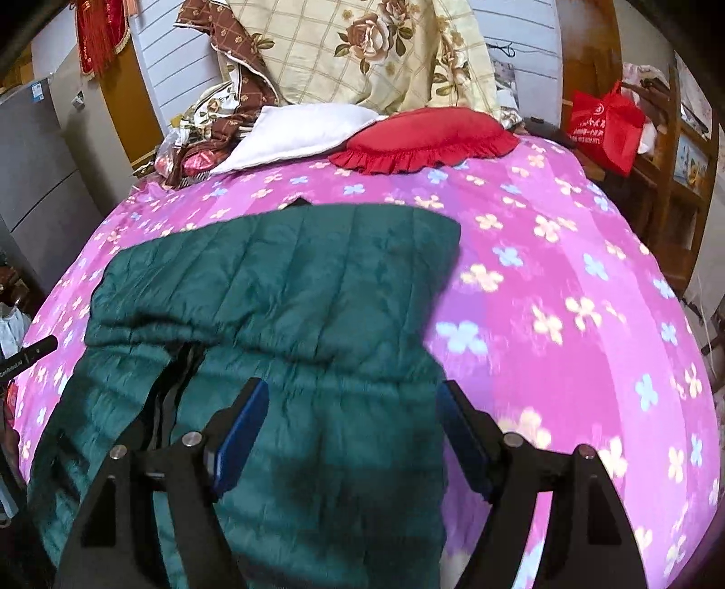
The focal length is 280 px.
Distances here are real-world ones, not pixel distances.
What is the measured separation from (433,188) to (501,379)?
0.321 m

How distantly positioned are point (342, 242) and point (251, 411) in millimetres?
165

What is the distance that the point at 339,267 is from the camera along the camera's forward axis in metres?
0.209

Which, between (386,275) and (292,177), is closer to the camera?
(386,275)

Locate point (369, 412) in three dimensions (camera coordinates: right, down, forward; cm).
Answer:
(1.2, 6.5, 16.6)

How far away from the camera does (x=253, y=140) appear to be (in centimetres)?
59.2

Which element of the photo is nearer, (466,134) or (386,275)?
(386,275)

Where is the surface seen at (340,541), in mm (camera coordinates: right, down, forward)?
(-5, 128, 114)

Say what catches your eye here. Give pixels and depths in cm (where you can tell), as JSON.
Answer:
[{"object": "jacket", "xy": [281, 281], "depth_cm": 21.1}, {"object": "floral quilt", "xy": [372, 49]}, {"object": "red bag", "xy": [607, 122]}, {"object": "red ruffled cushion", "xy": [426, 135], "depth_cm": 44.5}]

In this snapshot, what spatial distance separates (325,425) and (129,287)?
0.256m

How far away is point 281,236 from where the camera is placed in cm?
24.3

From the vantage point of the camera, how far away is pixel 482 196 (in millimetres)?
358

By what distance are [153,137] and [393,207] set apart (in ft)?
4.715

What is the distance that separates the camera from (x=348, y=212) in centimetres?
25.0

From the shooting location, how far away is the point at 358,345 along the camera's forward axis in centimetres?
17.0

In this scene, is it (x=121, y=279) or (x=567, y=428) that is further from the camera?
(x=121, y=279)

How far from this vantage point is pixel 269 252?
232mm

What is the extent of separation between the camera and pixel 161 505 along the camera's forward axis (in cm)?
12.7
